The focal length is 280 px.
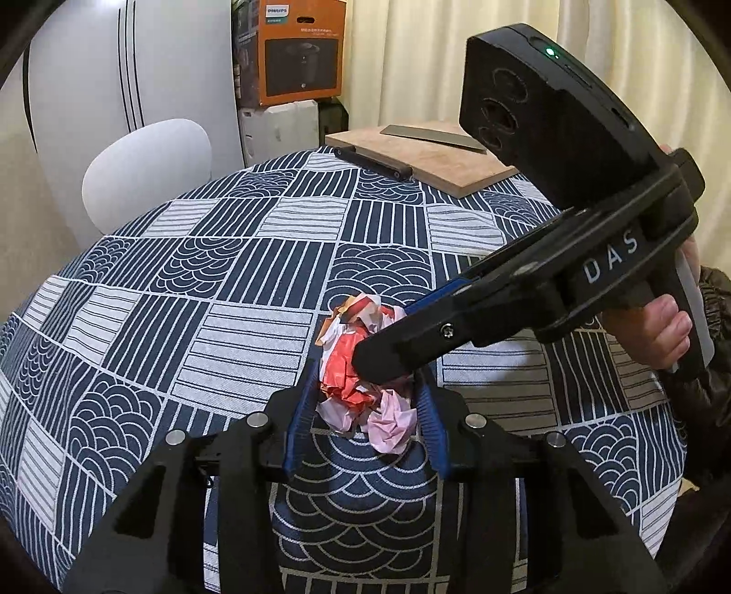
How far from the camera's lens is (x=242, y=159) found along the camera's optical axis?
49.08 inches

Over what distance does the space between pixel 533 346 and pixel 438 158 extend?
29.3 centimetres

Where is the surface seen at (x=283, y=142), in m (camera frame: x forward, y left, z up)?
(1.060, 0.351, 0.676)

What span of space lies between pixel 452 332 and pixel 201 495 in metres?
0.092

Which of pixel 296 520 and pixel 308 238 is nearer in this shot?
pixel 296 520

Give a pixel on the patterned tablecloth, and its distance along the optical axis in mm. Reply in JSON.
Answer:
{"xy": [183, 283], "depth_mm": 188}

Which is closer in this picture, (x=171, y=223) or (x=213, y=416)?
(x=213, y=416)

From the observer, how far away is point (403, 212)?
0.264 metres

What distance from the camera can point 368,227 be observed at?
24.3 cm

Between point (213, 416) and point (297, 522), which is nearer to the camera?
point (297, 522)

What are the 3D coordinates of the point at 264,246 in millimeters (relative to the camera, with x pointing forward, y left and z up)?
(220, 82, 42)

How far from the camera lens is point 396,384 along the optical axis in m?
0.110

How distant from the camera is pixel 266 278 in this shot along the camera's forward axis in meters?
0.195

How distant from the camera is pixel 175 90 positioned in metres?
0.755

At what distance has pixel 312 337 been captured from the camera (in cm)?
16.2

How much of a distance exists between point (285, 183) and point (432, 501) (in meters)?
0.328

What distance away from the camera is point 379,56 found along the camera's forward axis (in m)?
0.861

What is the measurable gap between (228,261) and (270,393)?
120mm
